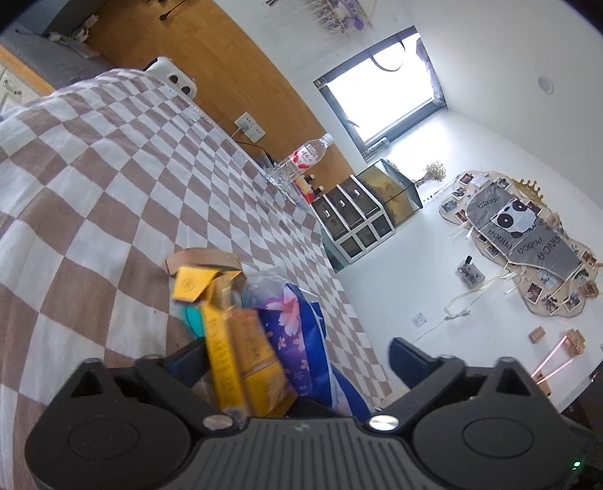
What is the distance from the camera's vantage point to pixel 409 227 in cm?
132.8

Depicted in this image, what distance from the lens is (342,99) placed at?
1.40 meters

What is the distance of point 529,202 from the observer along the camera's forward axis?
969 millimetres

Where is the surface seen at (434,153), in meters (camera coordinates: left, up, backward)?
(-0.800, 0.728, -1.433)

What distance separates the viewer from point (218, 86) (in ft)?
3.57

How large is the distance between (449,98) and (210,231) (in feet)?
6.40

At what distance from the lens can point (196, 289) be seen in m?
0.17

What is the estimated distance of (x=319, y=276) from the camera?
23.06 inches

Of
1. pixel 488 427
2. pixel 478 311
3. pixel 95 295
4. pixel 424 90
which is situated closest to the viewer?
pixel 488 427

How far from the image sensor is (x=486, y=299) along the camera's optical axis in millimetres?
955

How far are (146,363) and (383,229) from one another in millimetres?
1345

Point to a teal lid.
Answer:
[192, 320]

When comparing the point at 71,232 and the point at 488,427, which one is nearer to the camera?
the point at 488,427

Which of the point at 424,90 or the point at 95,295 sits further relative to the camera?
the point at 424,90

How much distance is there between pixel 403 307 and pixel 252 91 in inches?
49.51

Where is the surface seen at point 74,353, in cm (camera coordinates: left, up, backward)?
(9.9, -3.4, -8.9)

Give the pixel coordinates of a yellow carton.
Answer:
[241,355]

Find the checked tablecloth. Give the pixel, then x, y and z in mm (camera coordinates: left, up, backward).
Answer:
[93, 188], at (149, 63, -155)

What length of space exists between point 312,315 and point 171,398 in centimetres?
10.9

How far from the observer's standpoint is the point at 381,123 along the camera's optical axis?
159.8 cm
